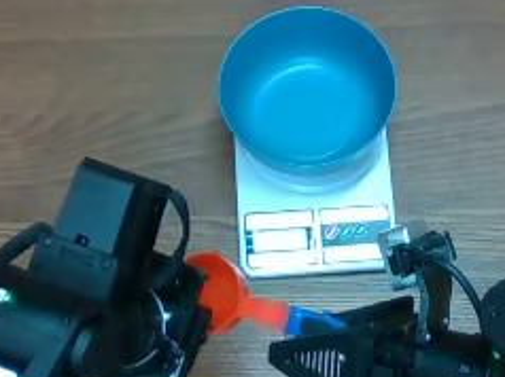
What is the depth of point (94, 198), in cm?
55.0
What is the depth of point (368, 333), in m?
0.635
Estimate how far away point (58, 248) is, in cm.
55.2
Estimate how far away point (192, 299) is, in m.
0.658
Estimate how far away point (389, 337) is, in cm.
64.3
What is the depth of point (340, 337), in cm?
64.1
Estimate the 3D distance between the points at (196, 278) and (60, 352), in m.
0.186
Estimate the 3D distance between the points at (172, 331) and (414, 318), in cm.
16.5
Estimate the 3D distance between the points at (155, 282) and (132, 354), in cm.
6.9
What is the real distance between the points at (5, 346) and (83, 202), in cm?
10.5
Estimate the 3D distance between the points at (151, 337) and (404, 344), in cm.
16.3
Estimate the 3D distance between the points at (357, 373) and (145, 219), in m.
0.175
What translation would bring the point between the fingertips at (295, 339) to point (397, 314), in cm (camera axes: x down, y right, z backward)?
-2.2, 7.1, 4.0
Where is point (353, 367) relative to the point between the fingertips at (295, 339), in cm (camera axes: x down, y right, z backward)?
1.0, 3.7, 7.9
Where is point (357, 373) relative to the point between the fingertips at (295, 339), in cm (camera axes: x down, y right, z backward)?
1.4, 4.0, 7.9
